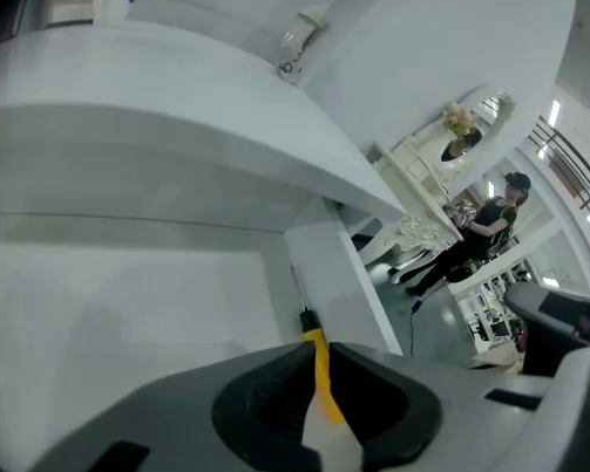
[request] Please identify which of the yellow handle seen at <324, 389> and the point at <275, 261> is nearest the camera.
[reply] the yellow handle seen at <324, 389>
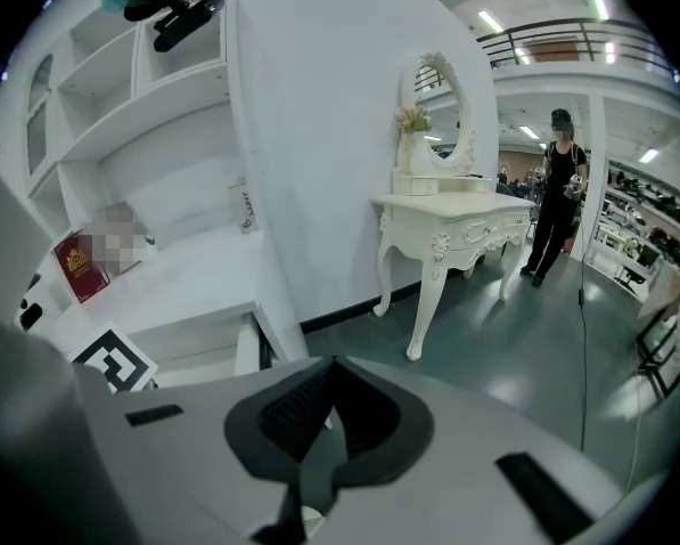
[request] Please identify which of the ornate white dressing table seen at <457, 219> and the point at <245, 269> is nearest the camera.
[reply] the point at <245, 269>
